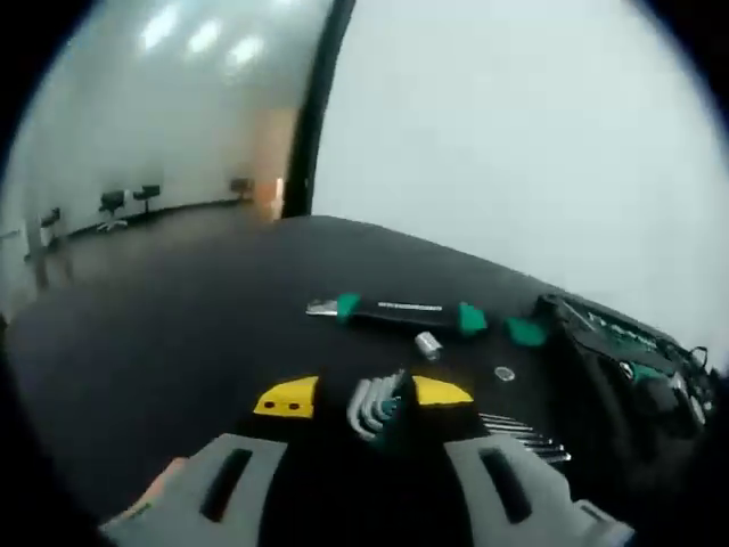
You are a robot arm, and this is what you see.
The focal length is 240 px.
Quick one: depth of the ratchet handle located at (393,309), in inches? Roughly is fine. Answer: 7 in or so.
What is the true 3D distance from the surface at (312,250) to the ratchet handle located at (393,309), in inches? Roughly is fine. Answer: About 7 in apart.
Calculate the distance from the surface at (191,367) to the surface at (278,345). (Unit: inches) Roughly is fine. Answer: Roughly 2 in in a straight line.
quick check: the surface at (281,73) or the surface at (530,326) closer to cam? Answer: The surface at (530,326) is nearer.
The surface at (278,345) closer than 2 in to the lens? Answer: no
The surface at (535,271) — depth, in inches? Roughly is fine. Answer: Around 17 in.
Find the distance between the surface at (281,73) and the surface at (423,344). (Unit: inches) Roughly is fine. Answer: 23 in
